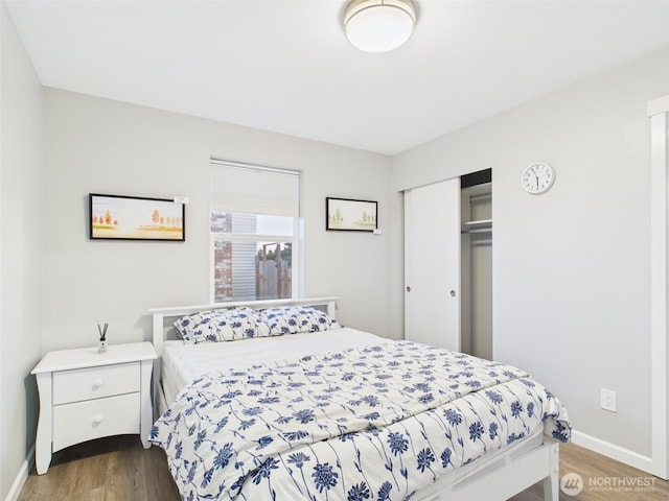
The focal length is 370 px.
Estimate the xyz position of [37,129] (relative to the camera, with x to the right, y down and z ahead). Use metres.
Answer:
(-1.93, -0.78, 2.40)

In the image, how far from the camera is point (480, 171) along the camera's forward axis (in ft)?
10.7

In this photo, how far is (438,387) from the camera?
67.1 inches

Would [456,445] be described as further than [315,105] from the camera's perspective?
No

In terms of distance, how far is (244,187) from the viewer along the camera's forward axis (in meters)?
3.44

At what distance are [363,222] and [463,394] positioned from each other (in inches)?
100

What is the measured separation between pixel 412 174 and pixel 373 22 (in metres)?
2.32

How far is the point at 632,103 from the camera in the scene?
2.26 meters

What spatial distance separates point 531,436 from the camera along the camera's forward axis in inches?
70.9

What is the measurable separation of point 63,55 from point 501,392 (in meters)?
3.06

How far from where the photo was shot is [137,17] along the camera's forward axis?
1.86 m

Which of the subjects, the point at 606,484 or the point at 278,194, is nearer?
the point at 606,484

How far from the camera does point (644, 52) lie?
2.18 meters

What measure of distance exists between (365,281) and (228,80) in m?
2.38

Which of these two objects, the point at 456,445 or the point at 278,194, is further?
the point at 278,194

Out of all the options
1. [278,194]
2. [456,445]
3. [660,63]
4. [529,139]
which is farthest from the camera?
[278,194]

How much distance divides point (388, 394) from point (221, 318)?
1.63 m

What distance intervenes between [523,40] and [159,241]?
2.81 metres

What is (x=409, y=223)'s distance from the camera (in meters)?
4.06

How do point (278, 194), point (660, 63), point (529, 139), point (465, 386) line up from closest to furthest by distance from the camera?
point (465, 386), point (660, 63), point (529, 139), point (278, 194)

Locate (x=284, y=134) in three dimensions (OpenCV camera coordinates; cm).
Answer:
(-47, -111, 353)

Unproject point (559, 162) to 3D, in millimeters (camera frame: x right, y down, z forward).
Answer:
(1604, -629, 2631)

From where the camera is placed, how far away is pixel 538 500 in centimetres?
190
